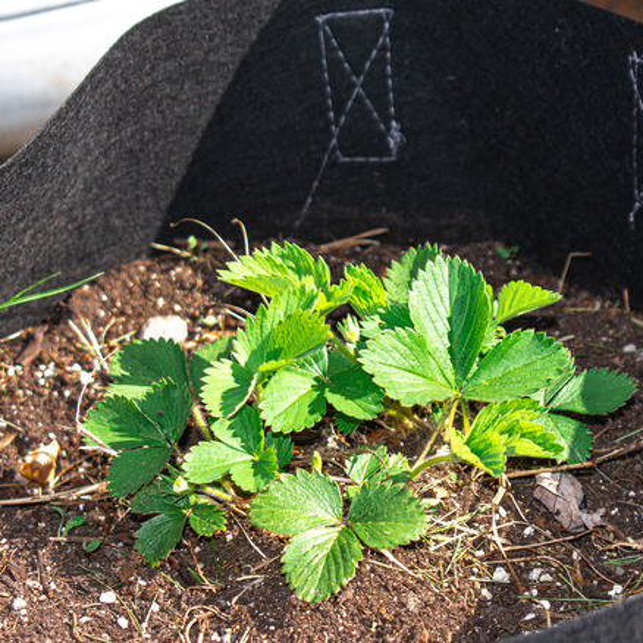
which farther the green strawberry leaf at 451,313 or pixel 636,219 - pixel 636,219
which farther pixel 220,24 or the strawberry plant - pixel 220,24
which farther pixel 188,247 or the dried leaf fragment at 565,501 - pixel 188,247
pixel 460,289 z distance from camera - 66.0 centimeters
distance the dried leaf fragment at 565,501 to the green strawberry leaf at 451,313 - 11.1 centimeters
